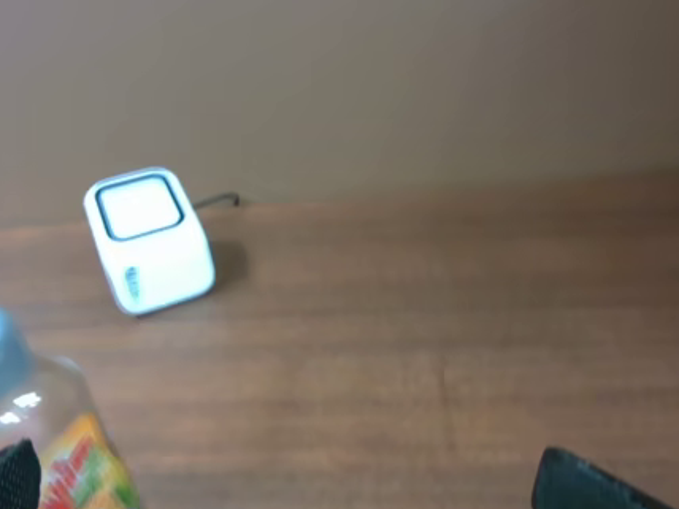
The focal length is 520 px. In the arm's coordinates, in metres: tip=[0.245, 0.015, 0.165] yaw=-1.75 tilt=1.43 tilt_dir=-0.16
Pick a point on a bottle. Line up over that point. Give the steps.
Bottle: pixel (18, 395)
Where the gripper would land: below the image
Error right in the image ~ -0.102 m
Error up in the image ~ 0.072 m
Image right, in the arm's axes = (cos(yaw), sin(yaw)) = (cos(-1.75), sin(-1.75)) = (-0.178, -0.984)
Image up, in the arm's axes = (-sin(yaw), cos(yaw)) = (0.984, -0.178)
Move = error right * image right + error up * image up = -0.102 * (-0.178, -0.984) + 0.072 * (0.984, -0.178) = (0.089, 0.088) m
Goal = tip + move = (0.245, 0.015) + (0.089, 0.088) = (0.334, 0.103) m
Length of the move = sqrt(0.089**2 + 0.088**2) = 0.125 m
Lined up already (within 0.02 m)? 0.125 >= 0.02, so no
